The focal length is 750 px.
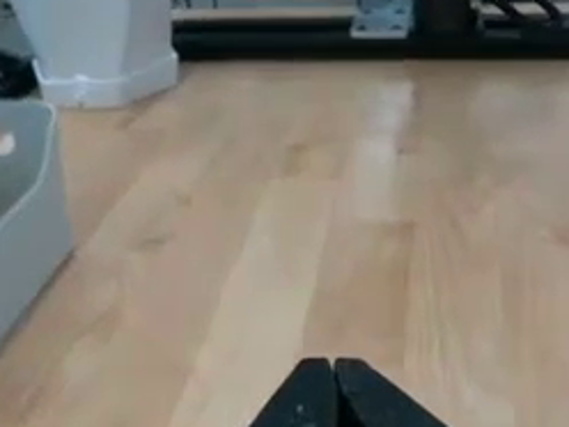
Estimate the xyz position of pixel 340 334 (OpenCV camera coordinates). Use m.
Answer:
(0.026, 0.057, 0.346)

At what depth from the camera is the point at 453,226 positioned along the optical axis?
1.391 feet

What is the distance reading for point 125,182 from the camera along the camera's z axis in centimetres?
49.6

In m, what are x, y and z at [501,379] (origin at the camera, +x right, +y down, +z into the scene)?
(0.092, 0.071, 0.313)

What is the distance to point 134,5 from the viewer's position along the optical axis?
593 millimetres

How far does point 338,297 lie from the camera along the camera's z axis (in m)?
0.372

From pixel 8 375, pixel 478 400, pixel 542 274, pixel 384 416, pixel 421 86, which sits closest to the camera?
pixel 384 416

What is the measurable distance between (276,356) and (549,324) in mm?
127

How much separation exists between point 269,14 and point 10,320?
0.499 meters

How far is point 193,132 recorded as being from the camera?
56.2cm

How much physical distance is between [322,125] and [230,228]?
0.155 m

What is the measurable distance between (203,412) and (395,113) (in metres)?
0.327

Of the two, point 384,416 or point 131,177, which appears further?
point 131,177

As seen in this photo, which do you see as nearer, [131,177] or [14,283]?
[14,283]

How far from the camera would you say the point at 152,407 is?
0.309 metres

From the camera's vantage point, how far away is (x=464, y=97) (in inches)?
23.10

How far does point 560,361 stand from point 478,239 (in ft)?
0.340

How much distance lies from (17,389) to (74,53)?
13.57 inches

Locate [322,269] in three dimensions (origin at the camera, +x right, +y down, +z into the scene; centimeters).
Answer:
(2.0, 3.0, 39.4)

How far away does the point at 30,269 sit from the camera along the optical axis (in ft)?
1.216

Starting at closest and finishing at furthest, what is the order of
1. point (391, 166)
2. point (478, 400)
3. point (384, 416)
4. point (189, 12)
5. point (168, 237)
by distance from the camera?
1. point (384, 416)
2. point (478, 400)
3. point (168, 237)
4. point (391, 166)
5. point (189, 12)

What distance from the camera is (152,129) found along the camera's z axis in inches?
22.50

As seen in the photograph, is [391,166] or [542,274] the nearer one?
[542,274]
